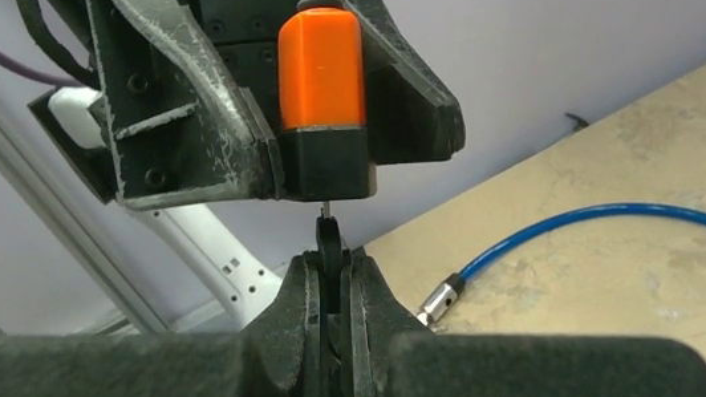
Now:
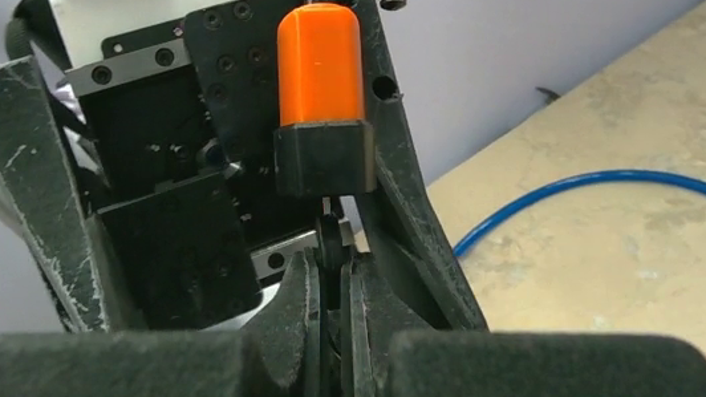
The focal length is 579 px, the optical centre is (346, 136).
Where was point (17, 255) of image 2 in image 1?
[29, 229]
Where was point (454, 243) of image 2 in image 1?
[466, 262]
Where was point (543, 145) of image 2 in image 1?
[568, 171]
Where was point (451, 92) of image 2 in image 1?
[478, 109]
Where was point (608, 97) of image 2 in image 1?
[639, 129]
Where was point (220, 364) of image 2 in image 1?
on the gripper
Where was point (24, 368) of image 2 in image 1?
on the gripper
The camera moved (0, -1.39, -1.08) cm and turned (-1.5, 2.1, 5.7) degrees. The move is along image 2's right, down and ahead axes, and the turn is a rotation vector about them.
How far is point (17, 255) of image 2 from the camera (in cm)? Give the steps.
Match in image 1: (29, 229)
Lens distortion: small
Corrected for the turn = (29, 229) rotated by (1.5, -2.1, -5.7) degrees = (13, 248)
Disparity in y = 248 - 255 = -7 px, too small to triangulate
Depth by eye ~ 87.0 cm
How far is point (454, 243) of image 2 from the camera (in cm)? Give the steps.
Match in image 1: (466, 262)
Lens distortion: small
Corrected for the turn = (466, 262) rotated by (1.5, -2.1, -5.7) degrees = (455, 234)
Disparity in y = 234 - 243 = -9 px, too small to triangulate
Depth by eye ~ 73.2 cm
